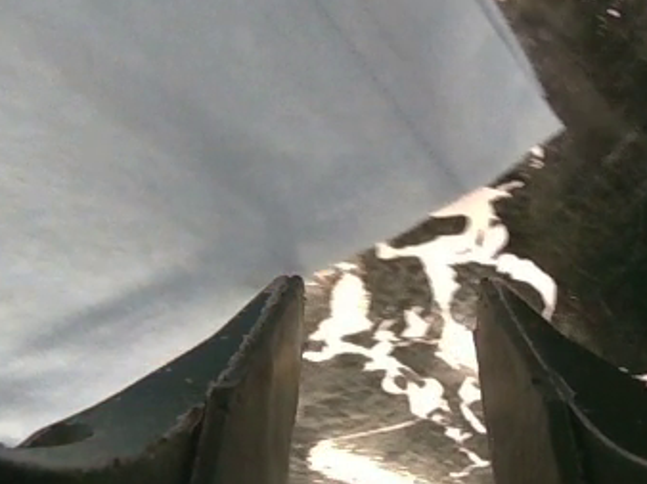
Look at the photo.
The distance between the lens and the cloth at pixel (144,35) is 0.126 meters.
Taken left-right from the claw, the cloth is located 0.041 meters to the left.
